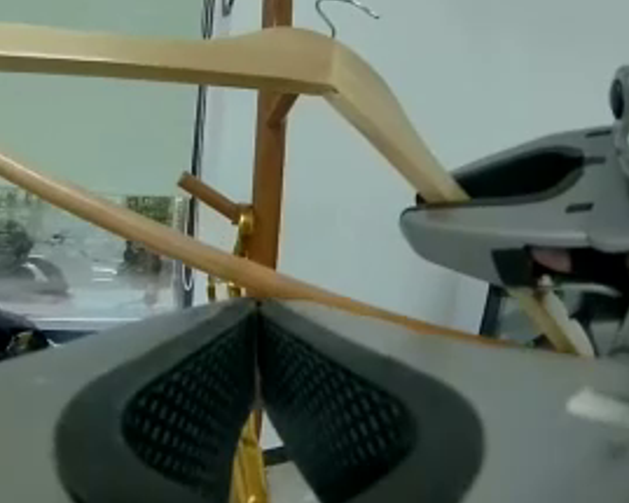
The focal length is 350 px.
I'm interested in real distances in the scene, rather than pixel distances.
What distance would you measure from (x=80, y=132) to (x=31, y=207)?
35.4 cm

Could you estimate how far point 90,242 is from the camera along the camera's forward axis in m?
1.06

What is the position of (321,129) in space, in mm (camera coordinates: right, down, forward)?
(27, -334, 954)

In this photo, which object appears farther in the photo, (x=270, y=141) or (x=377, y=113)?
(x=270, y=141)

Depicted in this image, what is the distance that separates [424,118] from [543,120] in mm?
434

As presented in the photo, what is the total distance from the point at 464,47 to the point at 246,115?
0.90 m

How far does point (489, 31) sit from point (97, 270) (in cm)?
170.7

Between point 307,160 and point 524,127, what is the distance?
32.52 inches

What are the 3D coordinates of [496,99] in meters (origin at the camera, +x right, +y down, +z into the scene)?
(0.714, -0.523, 1.220)

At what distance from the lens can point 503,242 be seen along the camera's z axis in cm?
14.6

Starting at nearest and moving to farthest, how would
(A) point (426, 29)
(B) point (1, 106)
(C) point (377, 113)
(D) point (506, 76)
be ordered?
(C) point (377, 113)
(B) point (1, 106)
(A) point (426, 29)
(D) point (506, 76)

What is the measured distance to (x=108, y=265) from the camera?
1120 mm

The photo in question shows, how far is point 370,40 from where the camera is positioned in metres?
0.95

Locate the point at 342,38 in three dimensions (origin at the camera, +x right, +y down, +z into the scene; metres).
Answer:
(0.103, -0.599, 0.898)

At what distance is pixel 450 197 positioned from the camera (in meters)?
0.18

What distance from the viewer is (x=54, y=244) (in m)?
1.01

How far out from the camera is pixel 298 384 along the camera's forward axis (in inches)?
4.18

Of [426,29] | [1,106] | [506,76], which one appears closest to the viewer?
[1,106]

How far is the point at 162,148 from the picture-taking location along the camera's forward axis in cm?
93.9

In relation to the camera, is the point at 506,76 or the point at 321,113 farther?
the point at 506,76

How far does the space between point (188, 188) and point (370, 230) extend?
872mm

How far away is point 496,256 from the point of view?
5.99 inches

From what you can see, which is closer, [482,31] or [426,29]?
[426,29]
